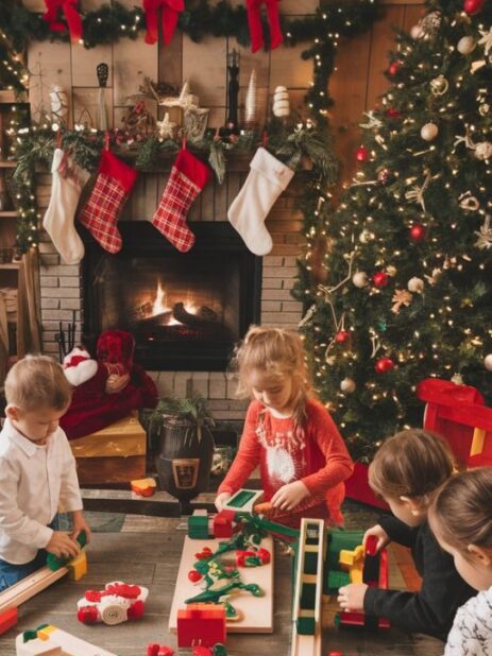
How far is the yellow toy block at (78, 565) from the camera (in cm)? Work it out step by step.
Edges: (79, 551), (79, 581)
Real size ≈ 7.7 cm
Apparent size = 581 - 551 = 30 px
Focal length ≈ 790 px
Depth = focal length · real size / apparent size = 790 · 7.7 / 30 = 202.8 cm
